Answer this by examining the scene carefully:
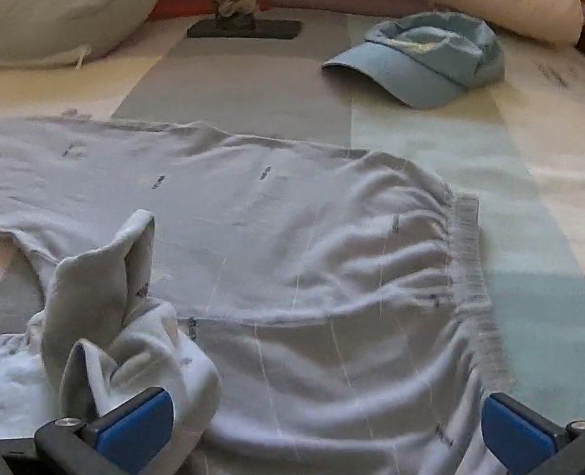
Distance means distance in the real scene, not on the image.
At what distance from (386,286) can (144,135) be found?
272 millimetres

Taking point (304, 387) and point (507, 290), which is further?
point (507, 290)

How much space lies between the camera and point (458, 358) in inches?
9.50

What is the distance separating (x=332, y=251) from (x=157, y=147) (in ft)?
0.657

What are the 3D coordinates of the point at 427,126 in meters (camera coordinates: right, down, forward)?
(0.136, -0.115, 0.470)

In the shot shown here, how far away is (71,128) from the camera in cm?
44.5

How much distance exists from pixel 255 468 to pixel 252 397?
0.038 meters

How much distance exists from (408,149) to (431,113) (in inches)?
3.62

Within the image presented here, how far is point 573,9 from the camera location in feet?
2.246

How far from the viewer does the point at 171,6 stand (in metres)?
0.735

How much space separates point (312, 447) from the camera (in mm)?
210

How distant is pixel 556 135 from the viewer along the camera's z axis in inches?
18.98

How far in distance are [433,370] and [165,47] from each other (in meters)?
0.565

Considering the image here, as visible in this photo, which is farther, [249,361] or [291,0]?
[291,0]

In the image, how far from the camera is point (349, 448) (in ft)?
0.688

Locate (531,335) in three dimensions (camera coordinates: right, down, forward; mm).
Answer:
(146, 58, 266)

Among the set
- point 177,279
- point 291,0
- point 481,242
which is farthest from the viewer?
point 291,0

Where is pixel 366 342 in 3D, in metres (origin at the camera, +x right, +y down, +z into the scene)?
(0.040, 0.057, 0.254)

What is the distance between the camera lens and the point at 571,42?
2.368ft

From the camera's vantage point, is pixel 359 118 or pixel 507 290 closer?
pixel 507 290

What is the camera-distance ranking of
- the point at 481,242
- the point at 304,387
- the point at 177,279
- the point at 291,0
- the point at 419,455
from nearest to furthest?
the point at 419,455, the point at 304,387, the point at 177,279, the point at 481,242, the point at 291,0

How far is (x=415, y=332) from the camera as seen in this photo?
0.257m

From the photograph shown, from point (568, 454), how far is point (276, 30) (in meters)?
0.677
